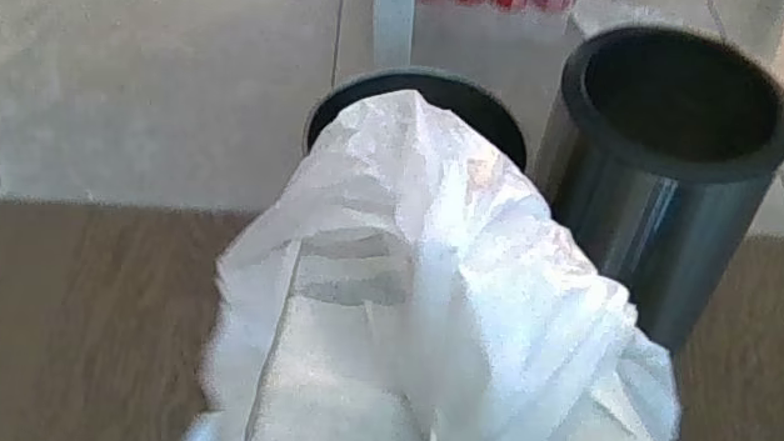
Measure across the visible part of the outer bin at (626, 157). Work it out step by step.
True span ≈ 19.6 cm
Edges: (552, 117), (749, 225)
Span in pixels = √((749 − 552)² + (225 − 117)²) = 225 px
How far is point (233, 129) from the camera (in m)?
1.17
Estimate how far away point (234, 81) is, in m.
1.24
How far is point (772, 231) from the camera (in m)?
1.02
